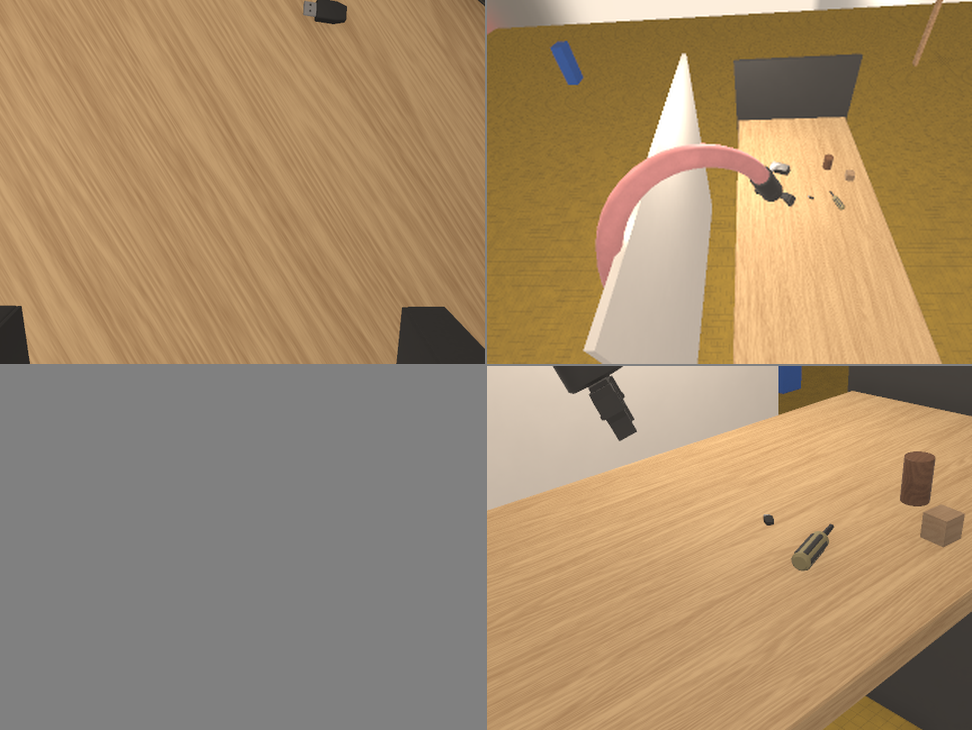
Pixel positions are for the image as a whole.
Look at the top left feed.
The estimated depth of pixel (203, 251) from the camera is 21.9 cm.
From the viewpoint of this photo, the plug at pixel (326, 11) is 24.2 cm away.
In camera coordinates, pixel (54, 67) has a depth of 22.3 cm.
From the lens, pixel (70, 325) is about 20.5 cm away.
As far as I can tell, pixel (325, 194) is 23.2 cm from the camera.
